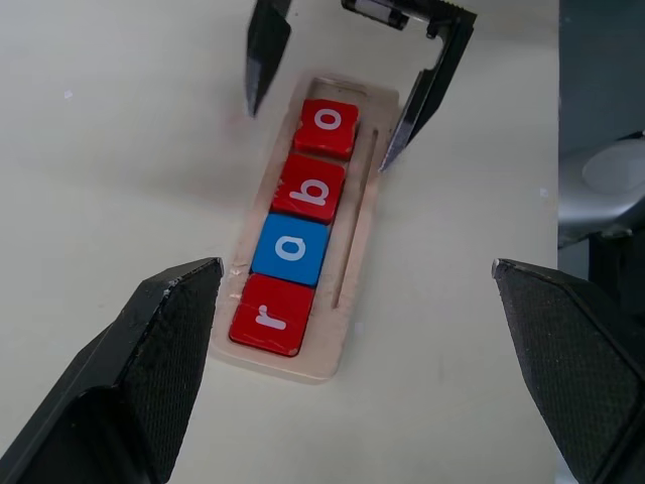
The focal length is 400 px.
In the comparison between the spot at pixel column 588, row 198 and the wooden tray at column 352, row 258, the closer to the camera is the wooden tray at column 352, row 258.
The direct distance between the wooden tray at column 352, row 258 and the spot at pixel column 588, row 198 works out to 29 cm.
Between the spot at pixel column 388, row 363 and the spot at pixel column 178, row 185, the more distant from the lens is the spot at pixel column 178, row 185.
